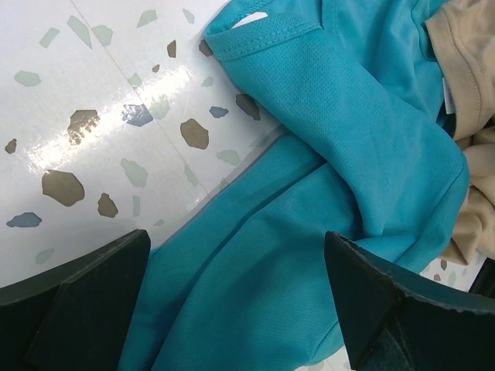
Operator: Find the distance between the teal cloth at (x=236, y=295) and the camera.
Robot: roughly 16 cm
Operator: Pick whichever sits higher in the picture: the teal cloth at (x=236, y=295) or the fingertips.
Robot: the fingertips
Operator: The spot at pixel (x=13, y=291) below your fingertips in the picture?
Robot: yes
